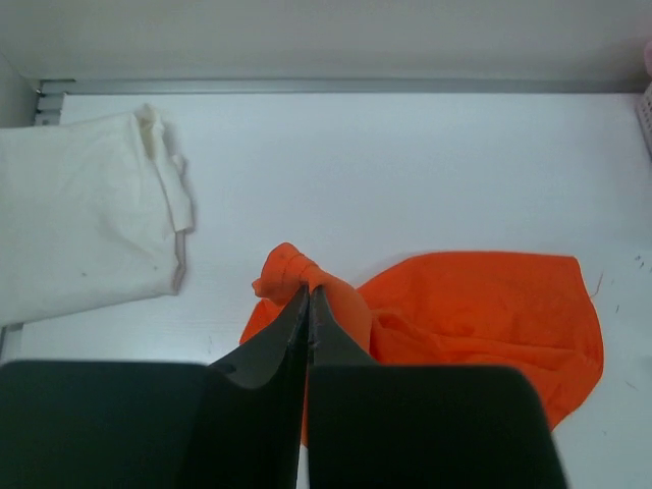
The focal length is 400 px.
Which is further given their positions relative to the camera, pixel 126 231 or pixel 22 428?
pixel 126 231

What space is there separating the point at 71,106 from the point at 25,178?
0.488 feet

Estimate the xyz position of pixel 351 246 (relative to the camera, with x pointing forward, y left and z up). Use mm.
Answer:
(527, -34, 3)

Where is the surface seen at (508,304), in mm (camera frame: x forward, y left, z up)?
(505, -232, -71)

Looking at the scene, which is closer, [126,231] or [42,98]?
[126,231]

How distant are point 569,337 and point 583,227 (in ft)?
0.552

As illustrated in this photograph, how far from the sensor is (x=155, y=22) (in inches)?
20.14

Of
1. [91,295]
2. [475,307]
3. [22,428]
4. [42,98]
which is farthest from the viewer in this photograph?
[42,98]

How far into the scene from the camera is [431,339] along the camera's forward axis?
0.478m

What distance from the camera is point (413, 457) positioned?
3.0cm

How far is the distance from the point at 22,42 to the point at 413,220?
572 mm

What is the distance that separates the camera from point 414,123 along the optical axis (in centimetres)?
60.5

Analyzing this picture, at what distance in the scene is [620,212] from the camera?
22.86 inches

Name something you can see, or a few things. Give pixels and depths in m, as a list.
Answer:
- folded cream-white t-shirt [87, 229]: 0.464 m

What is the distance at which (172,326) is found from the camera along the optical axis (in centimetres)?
47.3

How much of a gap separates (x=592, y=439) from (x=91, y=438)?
58.9cm

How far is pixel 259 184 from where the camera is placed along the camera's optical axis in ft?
1.794

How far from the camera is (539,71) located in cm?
64.5
